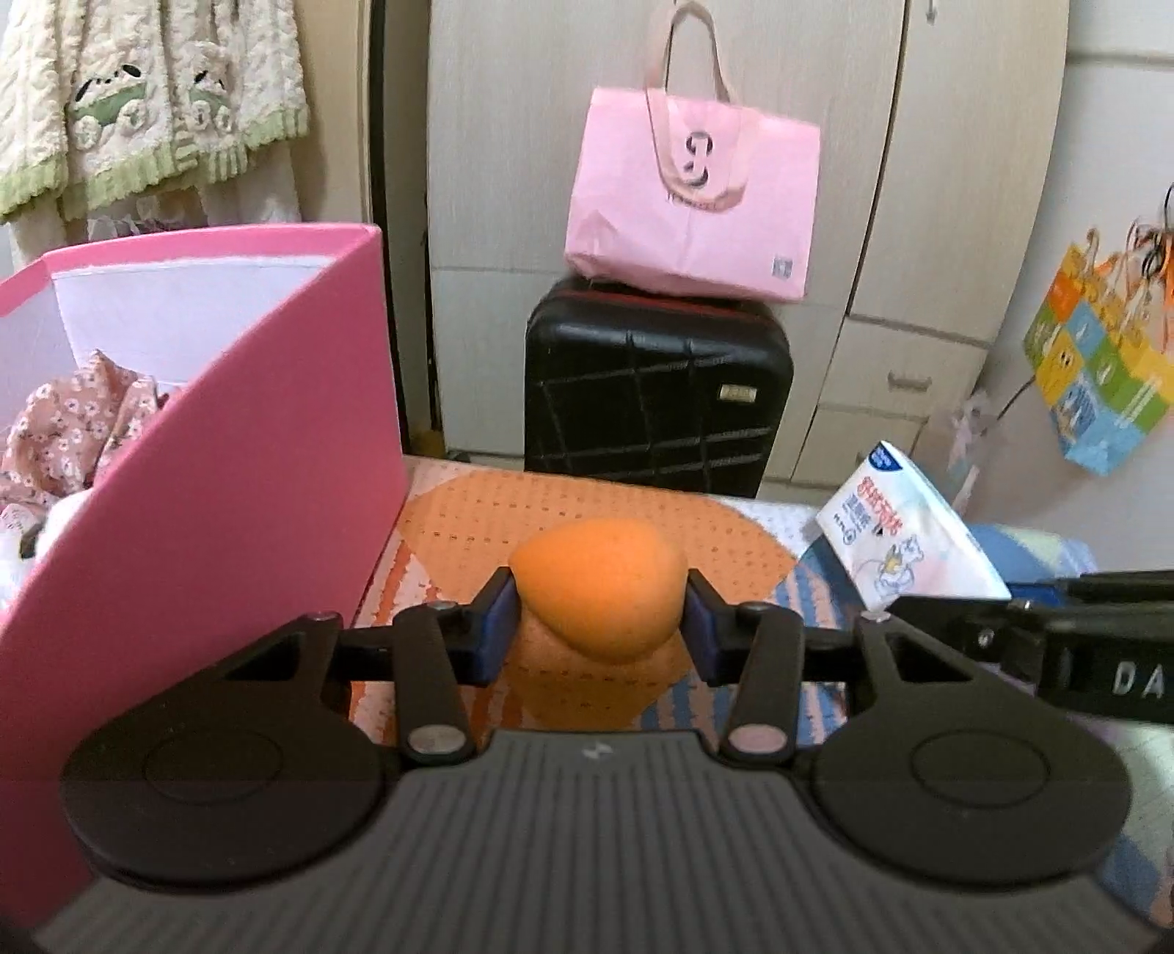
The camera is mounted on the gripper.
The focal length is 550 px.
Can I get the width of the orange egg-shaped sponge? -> 1.7 in
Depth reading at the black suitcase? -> 27.2 in
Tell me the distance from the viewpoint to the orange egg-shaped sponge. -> 5.3 in
